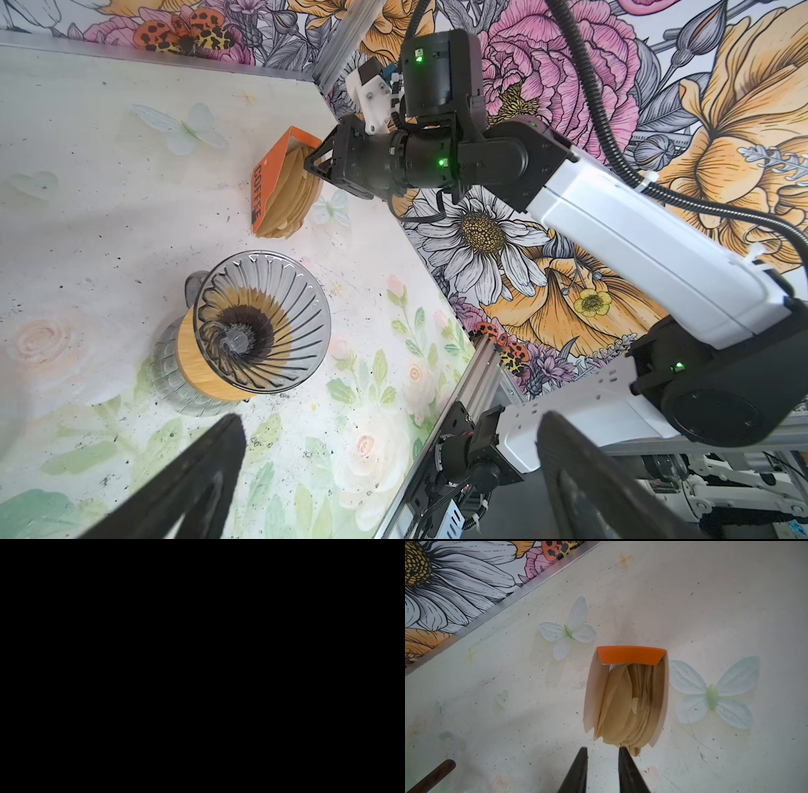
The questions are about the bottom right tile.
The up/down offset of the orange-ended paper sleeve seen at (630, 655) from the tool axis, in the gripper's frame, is 2 inches up.
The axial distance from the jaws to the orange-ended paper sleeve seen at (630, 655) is 2 inches.
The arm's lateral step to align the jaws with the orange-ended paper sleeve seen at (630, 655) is 1 inch to the right.
